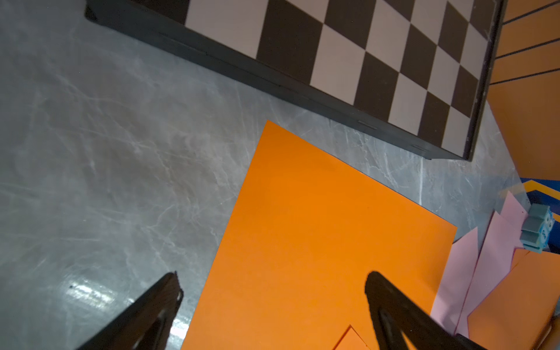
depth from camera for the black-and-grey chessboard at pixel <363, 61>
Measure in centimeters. Looks like 13.0 cm.
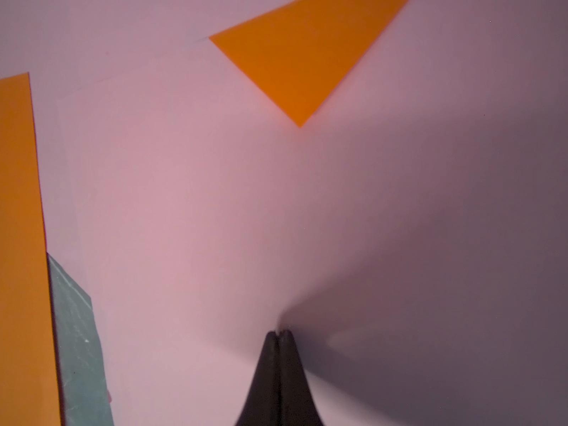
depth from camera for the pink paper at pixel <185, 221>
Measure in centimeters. Looks like 11.1 cm.
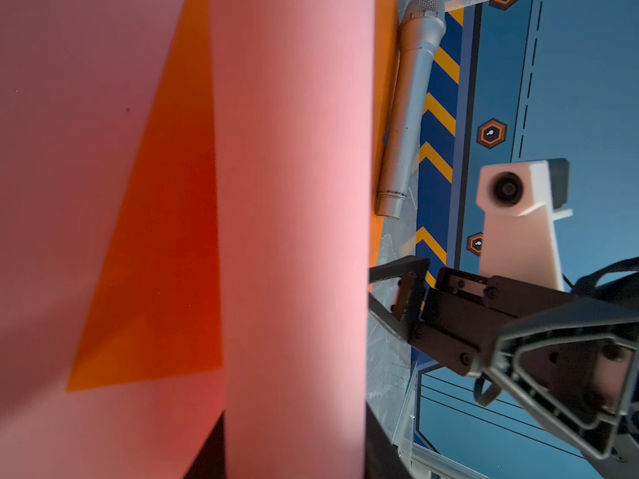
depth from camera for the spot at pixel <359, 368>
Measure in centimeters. Looks like 6.1 cm.
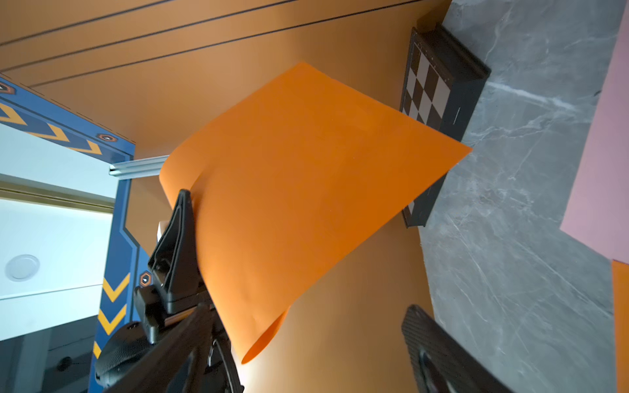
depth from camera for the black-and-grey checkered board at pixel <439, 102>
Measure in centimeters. Looks like 28.9 cm.
